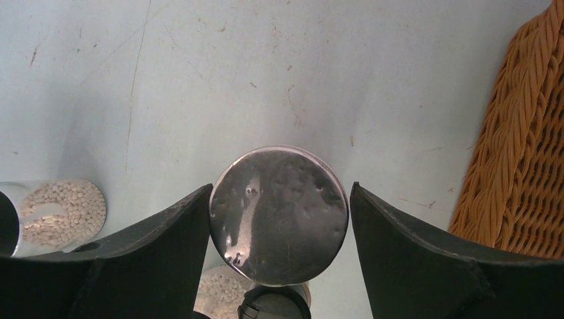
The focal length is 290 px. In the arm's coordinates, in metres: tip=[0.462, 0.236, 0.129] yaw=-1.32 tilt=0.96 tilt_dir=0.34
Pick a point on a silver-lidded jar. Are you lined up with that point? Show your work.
Silver-lidded jar: pixel (279, 214)
Where the gripper would land, going straight down: (281, 191)
Error right in the picture ≈ 0.004 m
Error up in the picture ≈ -0.007 m
Picture right, in the arm's axes = (cos(yaw), sin(yaw)) = (cos(-1.32), sin(-1.32)) = (0.248, -0.969)
Picture up, in the arm's axes = (-sin(yaw), cos(yaw)) = (0.969, 0.248)
Move = error right · picture right + error up · picture up = 0.004 · (0.248, -0.969) + (-0.007) · (0.969, 0.248) = (-0.006, -0.006) m
New position = tip + move = (0.462, 0.236) + (-0.006, -0.006) = (0.456, 0.230) m
Distance to move = √((-0.006)² + (-0.006)²) = 0.008 m
Lined up (within 0.02 m)? 0.008 < 0.02, so yes
